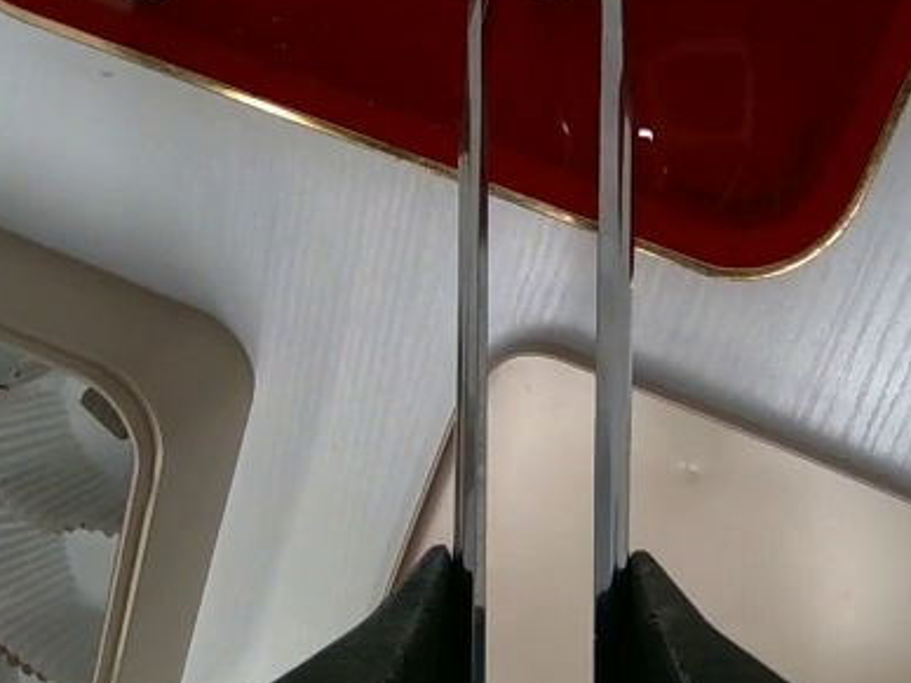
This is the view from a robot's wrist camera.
(1) Left/right offset of the red tray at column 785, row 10 with respect to the end effector?
(A) 2.2 inches to the right
(B) 2.2 inches to the left
Solution: (A) 2.2 inches to the right
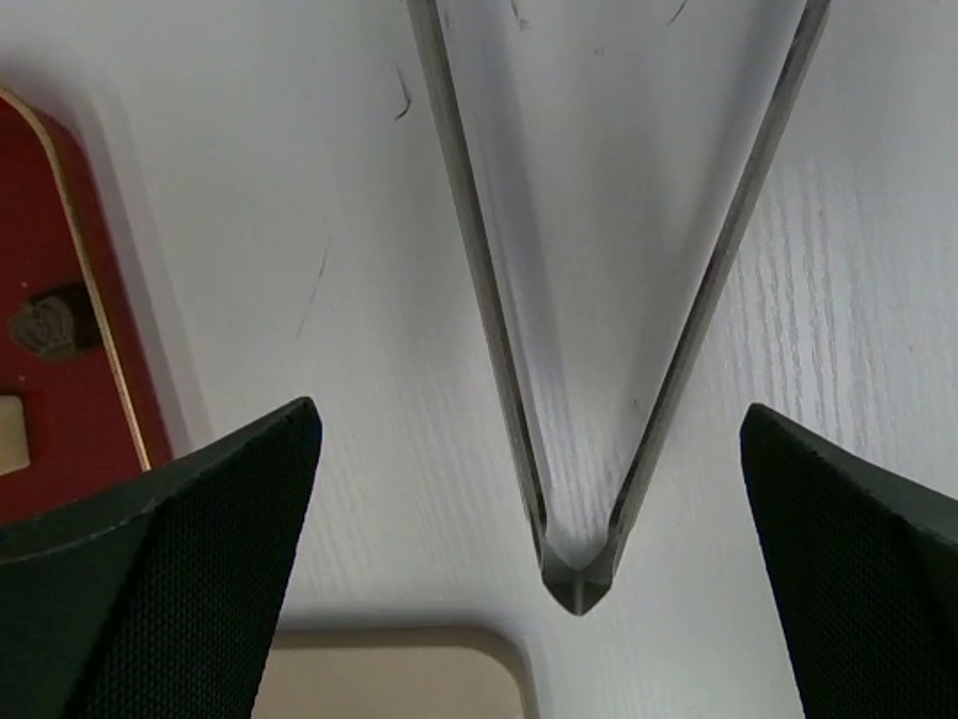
(2) Left/right offset of the red tray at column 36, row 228 with respect to the end effector?
(A) 6.5 inches to the left
(B) 6.5 inches to the right
Solution: (A) 6.5 inches to the left
